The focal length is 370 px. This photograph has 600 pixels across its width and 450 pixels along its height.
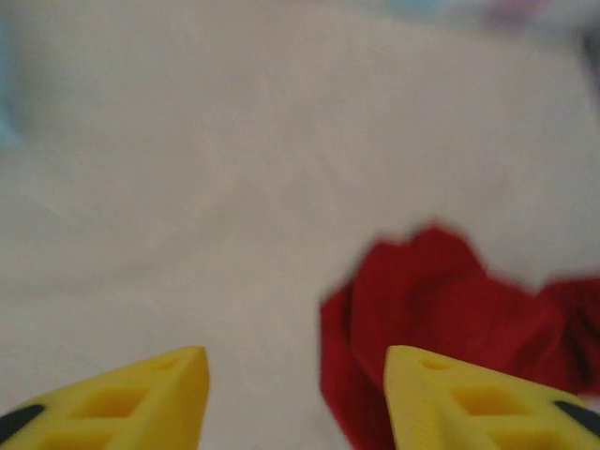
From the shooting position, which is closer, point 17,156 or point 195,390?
point 195,390

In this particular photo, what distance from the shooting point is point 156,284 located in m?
0.313

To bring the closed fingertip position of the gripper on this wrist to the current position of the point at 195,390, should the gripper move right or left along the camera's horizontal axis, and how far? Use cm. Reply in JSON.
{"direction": "left", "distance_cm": 2.3}

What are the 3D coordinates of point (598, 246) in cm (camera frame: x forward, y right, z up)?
(51.3, 42.8, -2.8)

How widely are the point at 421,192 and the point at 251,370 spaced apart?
10.84 inches

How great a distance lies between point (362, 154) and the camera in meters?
0.422

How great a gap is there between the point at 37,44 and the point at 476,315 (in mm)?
464

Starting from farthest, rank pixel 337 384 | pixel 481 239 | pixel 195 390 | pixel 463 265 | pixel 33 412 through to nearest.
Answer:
1. pixel 481 239
2. pixel 463 265
3. pixel 337 384
4. pixel 195 390
5. pixel 33 412

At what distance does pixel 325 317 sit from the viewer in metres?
0.351

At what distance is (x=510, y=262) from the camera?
17.74 inches

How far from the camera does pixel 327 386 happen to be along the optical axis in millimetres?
332

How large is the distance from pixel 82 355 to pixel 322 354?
20.0 centimetres

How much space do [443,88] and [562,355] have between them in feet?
1.161

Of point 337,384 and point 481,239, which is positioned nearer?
point 337,384

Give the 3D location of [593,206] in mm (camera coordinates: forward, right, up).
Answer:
(533, 438, 29)

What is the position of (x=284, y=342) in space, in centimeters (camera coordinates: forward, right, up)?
(33.5, -0.9, -10.6)

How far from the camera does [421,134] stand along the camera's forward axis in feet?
1.509

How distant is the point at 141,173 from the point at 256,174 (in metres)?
0.108

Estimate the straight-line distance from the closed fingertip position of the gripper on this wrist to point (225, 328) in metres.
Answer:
0.243

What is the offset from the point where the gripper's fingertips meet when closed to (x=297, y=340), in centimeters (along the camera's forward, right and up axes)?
(24.6, 0.2, -7.0)

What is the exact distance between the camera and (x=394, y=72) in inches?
18.68

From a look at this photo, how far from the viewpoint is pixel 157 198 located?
0.334 meters

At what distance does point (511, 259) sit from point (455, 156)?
146 millimetres

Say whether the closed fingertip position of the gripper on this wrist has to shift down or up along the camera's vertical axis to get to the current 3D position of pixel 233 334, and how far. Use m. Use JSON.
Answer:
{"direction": "down", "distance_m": 0.060}

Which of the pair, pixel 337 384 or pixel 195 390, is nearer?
pixel 195 390

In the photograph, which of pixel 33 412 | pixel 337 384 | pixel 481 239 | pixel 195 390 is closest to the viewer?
pixel 33 412

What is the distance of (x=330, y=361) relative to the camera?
339mm
